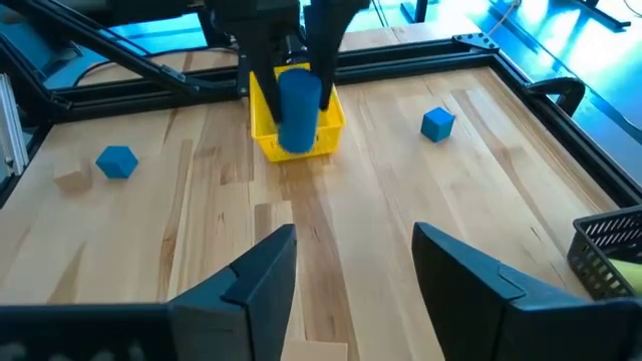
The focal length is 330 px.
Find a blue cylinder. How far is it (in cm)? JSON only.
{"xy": [299, 83], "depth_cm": 22.1}
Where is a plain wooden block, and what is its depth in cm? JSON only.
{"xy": [72, 168], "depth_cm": 42.8}
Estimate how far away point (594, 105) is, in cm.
187.0
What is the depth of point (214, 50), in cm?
64.5
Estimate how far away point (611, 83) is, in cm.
199.3
